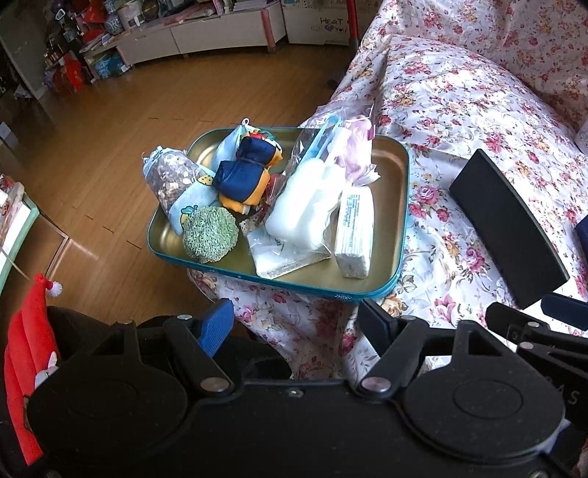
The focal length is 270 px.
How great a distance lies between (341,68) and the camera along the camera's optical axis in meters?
1.071

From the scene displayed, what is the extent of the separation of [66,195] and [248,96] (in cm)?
108.6

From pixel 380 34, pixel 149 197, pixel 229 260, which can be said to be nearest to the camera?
pixel 229 260

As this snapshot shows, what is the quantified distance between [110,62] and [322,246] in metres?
2.753

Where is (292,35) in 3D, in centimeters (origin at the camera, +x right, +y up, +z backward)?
(-3.0, 120.6, -129.3)

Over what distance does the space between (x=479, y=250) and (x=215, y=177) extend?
12.08 inches

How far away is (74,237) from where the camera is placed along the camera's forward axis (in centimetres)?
90.1

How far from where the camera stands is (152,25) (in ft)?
4.434

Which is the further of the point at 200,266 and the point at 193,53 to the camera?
the point at 193,53

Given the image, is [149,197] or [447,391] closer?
[447,391]

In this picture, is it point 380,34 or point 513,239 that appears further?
point 380,34

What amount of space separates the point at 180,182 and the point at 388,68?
0.457 metres

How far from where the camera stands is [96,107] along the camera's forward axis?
1.506 m

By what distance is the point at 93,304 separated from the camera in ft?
2.433

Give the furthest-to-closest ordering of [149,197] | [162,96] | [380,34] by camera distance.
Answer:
[162,96] > [149,197] > [380,34]

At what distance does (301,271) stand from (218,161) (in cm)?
18.9

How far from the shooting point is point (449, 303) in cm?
23.3

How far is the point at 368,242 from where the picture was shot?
24.2 cm

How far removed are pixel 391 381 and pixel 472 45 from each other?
2.761ft

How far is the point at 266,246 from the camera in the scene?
275 mm

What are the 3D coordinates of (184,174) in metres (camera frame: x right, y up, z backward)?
(-0.138, 0.079, -0.309)

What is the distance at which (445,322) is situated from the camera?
226 mm

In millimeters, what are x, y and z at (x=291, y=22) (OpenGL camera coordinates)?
(-34, 1249, -1217)
